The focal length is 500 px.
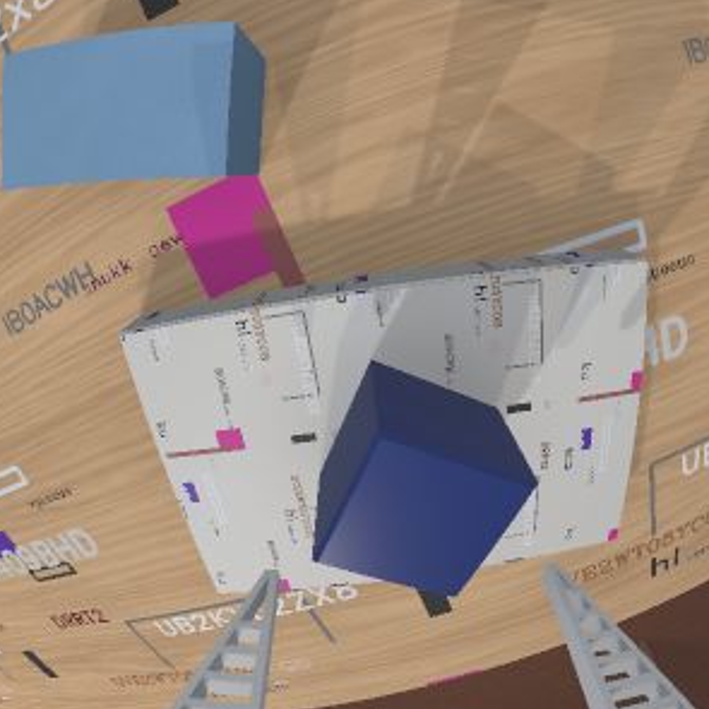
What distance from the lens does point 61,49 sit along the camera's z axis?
0.099 m

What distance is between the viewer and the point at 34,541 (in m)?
0.218

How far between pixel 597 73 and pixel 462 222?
0.249 ft

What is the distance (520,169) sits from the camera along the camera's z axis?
0.157 m

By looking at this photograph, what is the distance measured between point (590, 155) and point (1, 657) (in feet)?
1.571

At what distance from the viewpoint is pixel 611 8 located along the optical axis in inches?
5.27

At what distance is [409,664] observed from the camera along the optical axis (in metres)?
0.250

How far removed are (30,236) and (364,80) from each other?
135mm

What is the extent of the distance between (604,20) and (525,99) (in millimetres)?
47

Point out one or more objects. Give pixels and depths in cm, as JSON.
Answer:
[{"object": "book", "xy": [441, 325], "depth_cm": 15.6}, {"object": "block", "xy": [416, 484], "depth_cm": 12.2}]

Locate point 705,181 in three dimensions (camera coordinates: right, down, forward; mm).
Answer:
(137, -70, 155)

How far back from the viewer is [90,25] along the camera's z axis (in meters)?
0.135

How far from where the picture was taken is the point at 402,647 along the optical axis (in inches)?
9.60

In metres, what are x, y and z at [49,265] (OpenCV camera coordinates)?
(-0.117, -0.036, 0.167)

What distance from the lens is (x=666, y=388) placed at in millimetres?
187
